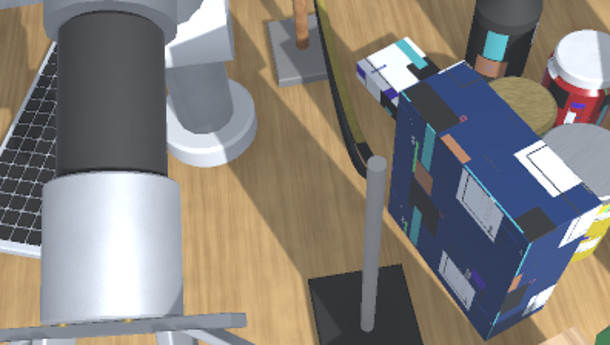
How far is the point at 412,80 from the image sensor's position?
0.829m

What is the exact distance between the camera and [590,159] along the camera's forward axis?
2.138 ft

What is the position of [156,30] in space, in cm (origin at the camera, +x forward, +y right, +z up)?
(33.8, -7.1, 6.8)

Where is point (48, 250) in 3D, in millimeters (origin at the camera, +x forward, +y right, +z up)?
(301, -110, -33)

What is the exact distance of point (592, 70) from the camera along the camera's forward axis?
0.706 meters

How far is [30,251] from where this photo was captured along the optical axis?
748mm

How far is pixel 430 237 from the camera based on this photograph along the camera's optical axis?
69.3 centimetres

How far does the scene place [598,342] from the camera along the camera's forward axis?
229 mm

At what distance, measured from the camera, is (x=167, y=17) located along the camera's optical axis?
1.112 ft

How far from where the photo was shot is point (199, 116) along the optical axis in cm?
76.7

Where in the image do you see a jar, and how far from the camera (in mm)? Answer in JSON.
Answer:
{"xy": [586, 76], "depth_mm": 702}
